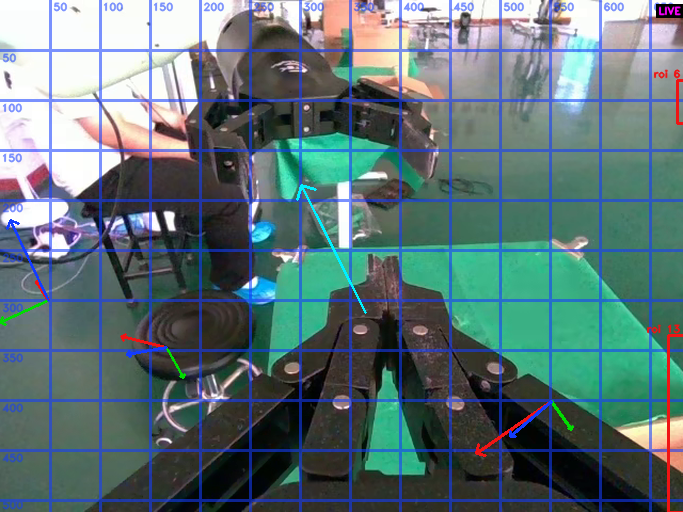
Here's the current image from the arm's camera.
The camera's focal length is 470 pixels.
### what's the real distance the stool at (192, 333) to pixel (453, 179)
2.2 m

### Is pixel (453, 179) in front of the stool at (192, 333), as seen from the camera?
nope

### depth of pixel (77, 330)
1.8 m

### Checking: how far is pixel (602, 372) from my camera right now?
0.7 m

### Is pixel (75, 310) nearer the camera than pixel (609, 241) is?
yep

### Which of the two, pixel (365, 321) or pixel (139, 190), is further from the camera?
pixel (139, 190)

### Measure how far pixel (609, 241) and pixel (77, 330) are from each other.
2.5 m

